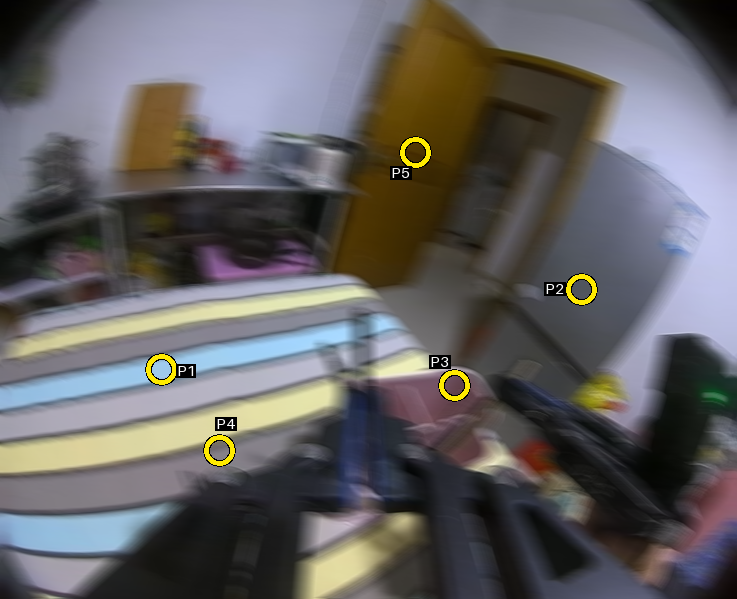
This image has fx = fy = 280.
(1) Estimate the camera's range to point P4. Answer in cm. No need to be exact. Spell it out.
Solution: twenty-seven centimetres
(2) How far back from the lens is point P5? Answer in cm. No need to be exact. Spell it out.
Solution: one hundred thirty-seven centimetres
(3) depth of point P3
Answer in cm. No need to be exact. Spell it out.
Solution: twenty-nine centimetres
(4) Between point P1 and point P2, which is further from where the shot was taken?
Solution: point P2
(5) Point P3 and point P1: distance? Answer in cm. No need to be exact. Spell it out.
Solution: thirty-seven centimetres
